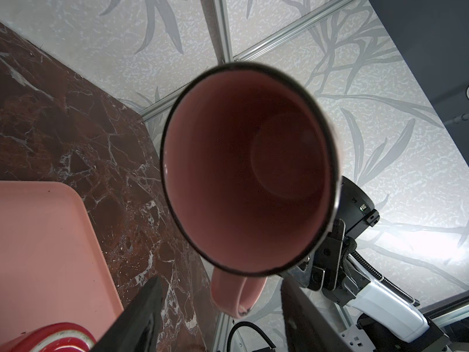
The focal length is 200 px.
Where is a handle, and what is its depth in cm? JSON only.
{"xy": [237, 294], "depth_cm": 10.5}
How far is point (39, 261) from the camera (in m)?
0.23
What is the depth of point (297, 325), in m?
0.07
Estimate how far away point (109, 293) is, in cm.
29.1
